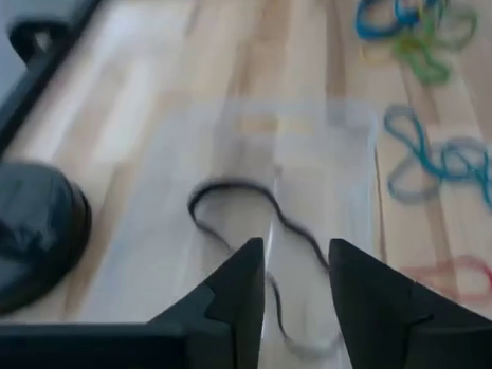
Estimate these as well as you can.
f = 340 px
Query: Is the black round-based stand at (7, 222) located on the left relative to the gripper in this image?
Result: yep
Query: From the tips of the fingers, how far forward along the approach axis is the black round-based stand? I need it in centimetres. Round it.
Result: 13 centimeters
